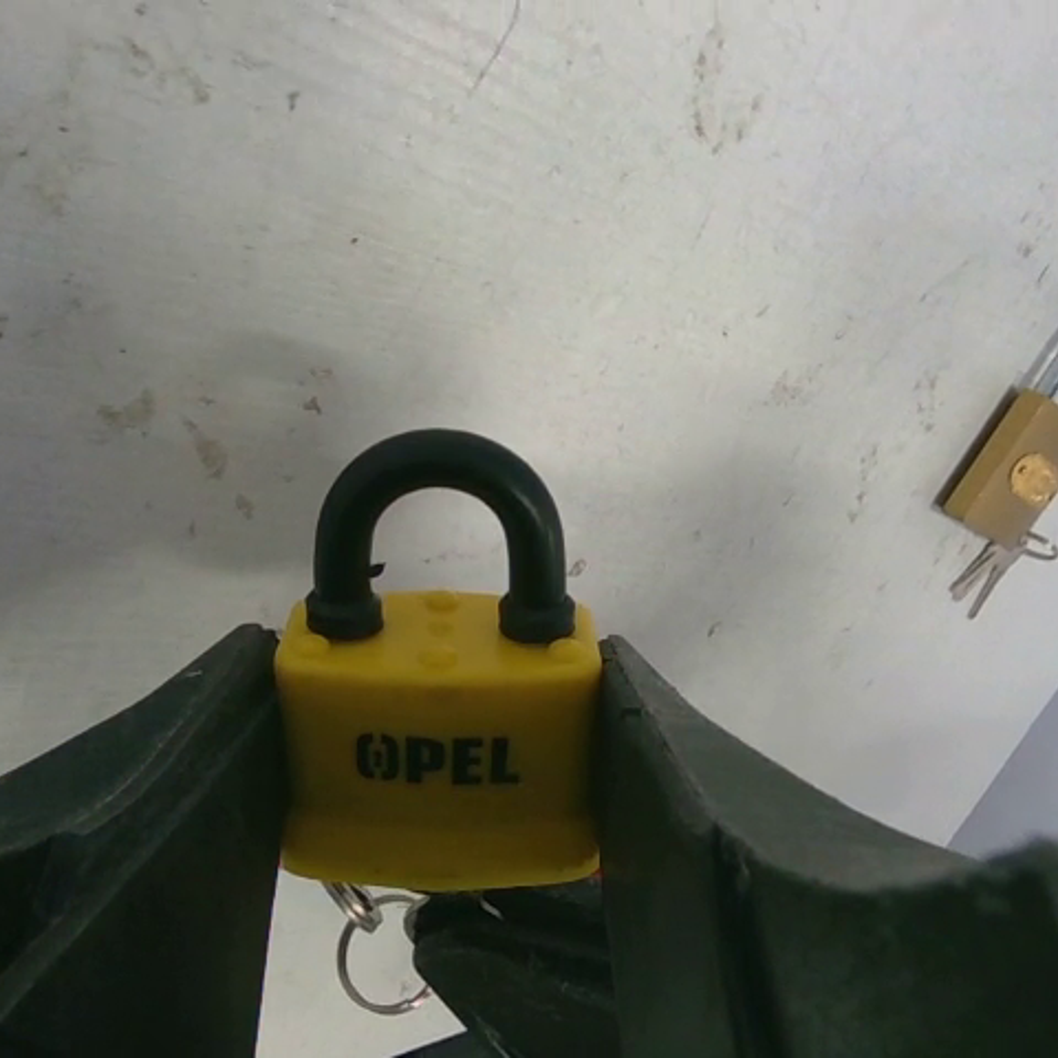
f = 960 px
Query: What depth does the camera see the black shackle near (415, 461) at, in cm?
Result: That's 12 cm.
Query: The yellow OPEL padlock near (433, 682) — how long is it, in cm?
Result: Looks like 6 cm.
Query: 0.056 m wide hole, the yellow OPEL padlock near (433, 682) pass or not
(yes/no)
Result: Yes
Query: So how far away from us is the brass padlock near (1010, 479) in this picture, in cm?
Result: Its depth is about 34 cm.
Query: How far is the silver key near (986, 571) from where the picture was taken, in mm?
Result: I'd estimate 408 mm.
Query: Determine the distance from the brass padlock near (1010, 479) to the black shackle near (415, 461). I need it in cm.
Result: About 29 cm.
